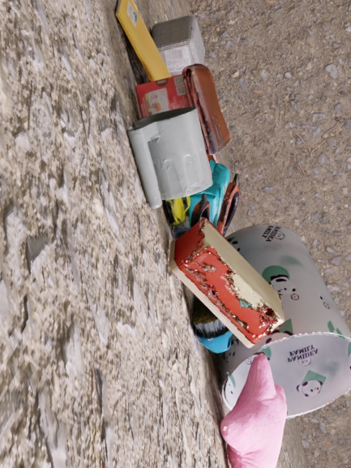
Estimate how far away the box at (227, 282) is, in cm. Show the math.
Endpoints: (181, 235), (273, 332)
Physical span ≈ 17.9 cm
Span in pixels = √((273 - 181)² + (332 - 235)²) = 134 px
Focal length ≈ 740 px
Depth = focal length × physical span / span in pixels = 740 × 17.9 / 134 = 98.9 cm
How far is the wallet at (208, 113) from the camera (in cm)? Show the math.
Endpoints: (192, 64), (223, 148)
Physical span ≈ 12.2 cm
Span in pixels = √((223 - 192)² + (148 - 64)²) = 90 px
Depth = focal length × physical span / span in pixels = 740 × 12.2 / 90 = 100.3 cm
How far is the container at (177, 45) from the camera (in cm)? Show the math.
Endpoints: (162, 21), (179, 74)
Physical span ≈ 10.4 cm
Span in pixels = √((179 - 162)² + (74 - 21)²) = 56 px
Depth = focal length × physical span / span in pixels = 740 × 10.4 / 56 = 137.4 cm
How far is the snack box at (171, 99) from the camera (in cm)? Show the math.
Endpoints: (208, 69), (208, 160)
Physical span ≈ 12.8 cm
Span in pixels = 160 - 69 = 91 px
Depth = focal length × physical span / span in pixels = 740 × 12.8 / 91 = 104.1 cm
